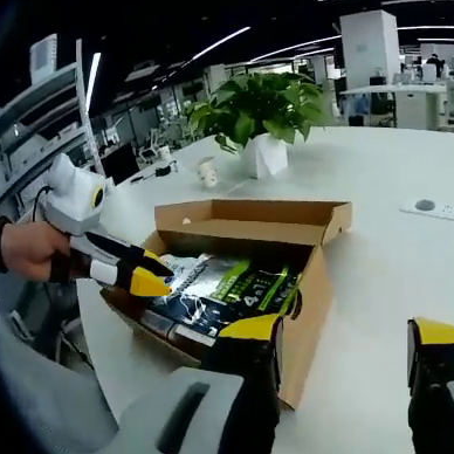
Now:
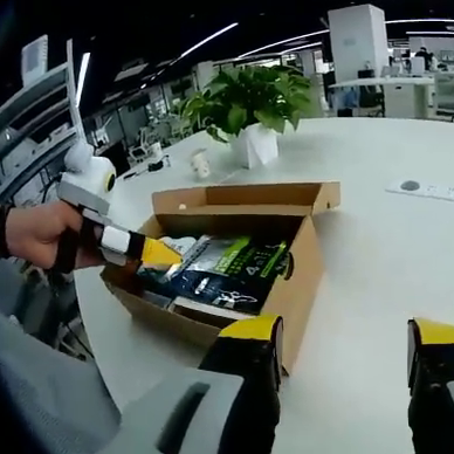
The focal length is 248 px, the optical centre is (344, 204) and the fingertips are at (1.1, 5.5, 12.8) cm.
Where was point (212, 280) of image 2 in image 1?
[209, 308]
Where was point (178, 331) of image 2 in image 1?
[176, 356]
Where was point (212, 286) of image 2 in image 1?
[208, 315]
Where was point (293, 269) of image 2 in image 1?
[300, 307]
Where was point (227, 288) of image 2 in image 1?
[224, 319]
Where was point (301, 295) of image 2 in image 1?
[308, 332]
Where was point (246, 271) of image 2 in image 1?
[244, 302]
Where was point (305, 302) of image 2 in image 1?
[313, 335]
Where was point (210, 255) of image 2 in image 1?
[207, 278]
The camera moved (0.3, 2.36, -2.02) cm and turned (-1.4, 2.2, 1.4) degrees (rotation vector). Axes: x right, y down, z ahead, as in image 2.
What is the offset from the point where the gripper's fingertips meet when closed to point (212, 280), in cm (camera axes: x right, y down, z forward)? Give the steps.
In image 1: (209, 308)
Lens distortion: too large to triangulate
Estimated depth ≈ 23.0 cm
Right of the camera ≈ -14.2 cm
Down from the camera ≈ 8.1 cm
From the fingertips = (right, down, depth) - fingertips = (-14.2, 8.1, 23.0) - (1.1, 5.5, 12.8) = (-15.3, 2.6, 10.2) cm
Would closing now pinch that exact spot? no
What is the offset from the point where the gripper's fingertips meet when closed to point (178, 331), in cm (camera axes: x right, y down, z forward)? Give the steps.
In image 1: (176, 356)
Lens distortion: too large to triangulate
Estimated depth ≈ 20.3 cm
Right of the camera ≈ -18.5 cm
Down from the camera ≈ 14.1 cm
From the fingertips = (right, down, depth) - fingertips = (-18.5, 14.1, 20.3) - (1.1, 5.5, 12.8) = (-19.6, 8.6, 7.5) cm
Would closing now pinch that exact spot? no
